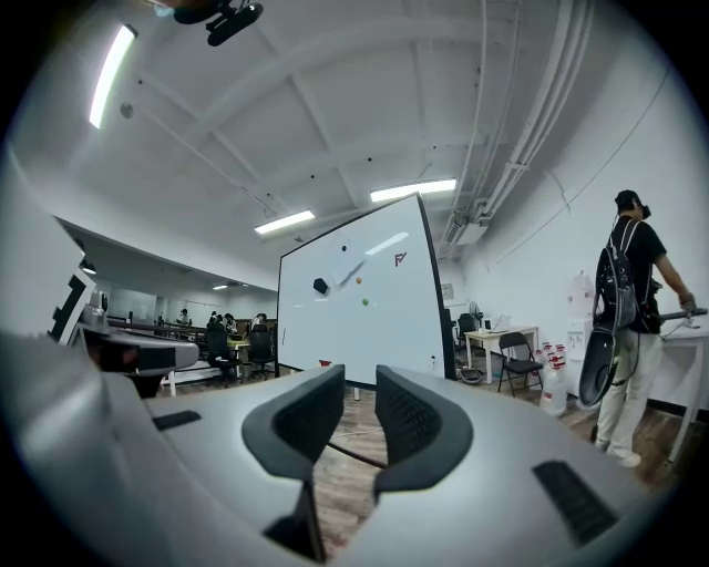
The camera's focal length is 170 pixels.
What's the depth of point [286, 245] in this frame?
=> 4.81 meters.
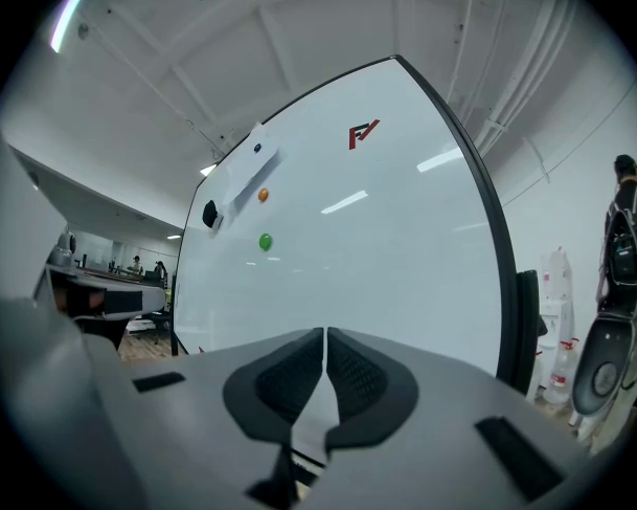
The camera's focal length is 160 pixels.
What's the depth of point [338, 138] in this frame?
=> 0.25 meters.
